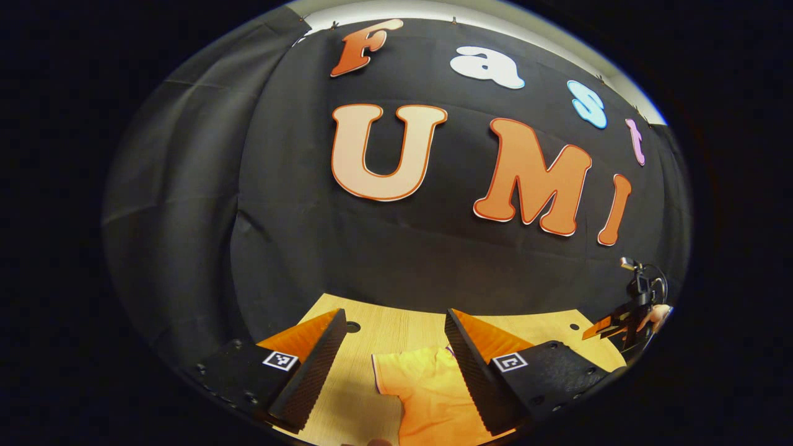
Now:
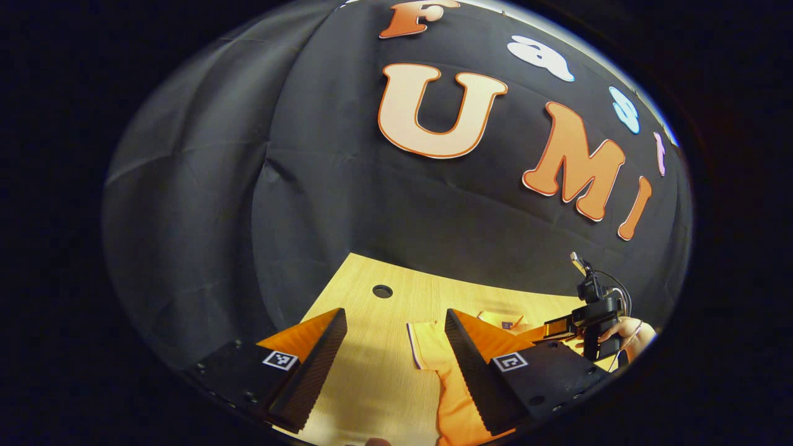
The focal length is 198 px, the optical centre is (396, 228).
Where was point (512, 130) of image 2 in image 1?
[457, 161]
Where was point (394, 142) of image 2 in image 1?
[347, 188]
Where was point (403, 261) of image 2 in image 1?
[372, 298]
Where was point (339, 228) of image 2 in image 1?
[308, 272]
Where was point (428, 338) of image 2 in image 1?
[391, 367]
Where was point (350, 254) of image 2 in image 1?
[323, 294]
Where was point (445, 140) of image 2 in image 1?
[391, 182]
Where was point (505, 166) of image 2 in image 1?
[454, 199]
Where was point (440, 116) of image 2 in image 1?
[385, 157]
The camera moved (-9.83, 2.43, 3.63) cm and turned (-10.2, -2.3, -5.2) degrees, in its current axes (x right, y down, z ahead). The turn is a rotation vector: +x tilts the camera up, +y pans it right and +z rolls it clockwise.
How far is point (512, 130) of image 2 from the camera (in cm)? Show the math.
Same point in image 1: (457, 161)
Lens distortion: too large to triangulate
Estimated depth ≈ 37.7 cm
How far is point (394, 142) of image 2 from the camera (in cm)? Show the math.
Same point in image 1: (347, 188)
Lens distortion: too large to triangulate
Estimated depth ≈ 47.7 cm
